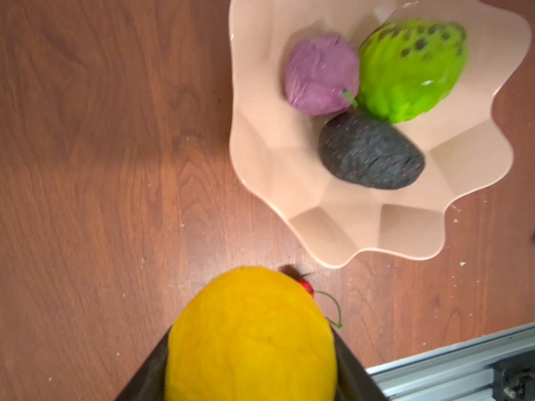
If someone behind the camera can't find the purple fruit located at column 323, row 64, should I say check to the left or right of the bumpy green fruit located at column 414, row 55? left
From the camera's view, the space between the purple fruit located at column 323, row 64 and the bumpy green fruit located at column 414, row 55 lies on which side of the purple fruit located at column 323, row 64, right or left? right
